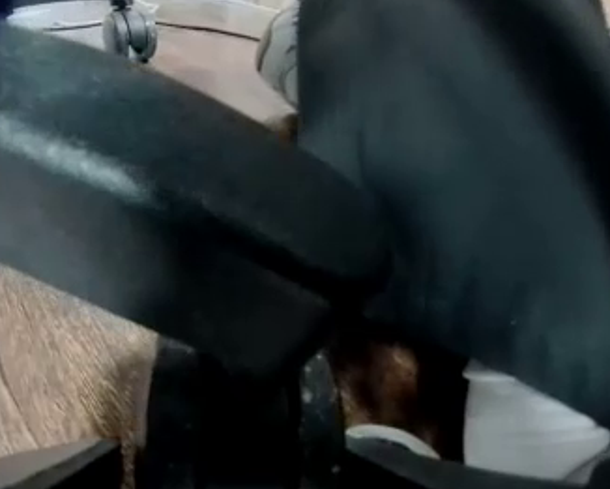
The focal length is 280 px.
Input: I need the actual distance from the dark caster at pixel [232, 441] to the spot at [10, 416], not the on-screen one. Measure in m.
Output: 0.103 m
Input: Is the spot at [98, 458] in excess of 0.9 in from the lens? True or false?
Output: true
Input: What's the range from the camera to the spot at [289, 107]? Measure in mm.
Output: 285 mm
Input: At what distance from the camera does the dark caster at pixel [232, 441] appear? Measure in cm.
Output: 5.5 cm
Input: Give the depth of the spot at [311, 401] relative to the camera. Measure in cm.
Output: 6.6 cm
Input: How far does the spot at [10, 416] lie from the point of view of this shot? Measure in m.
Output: 0.059 m
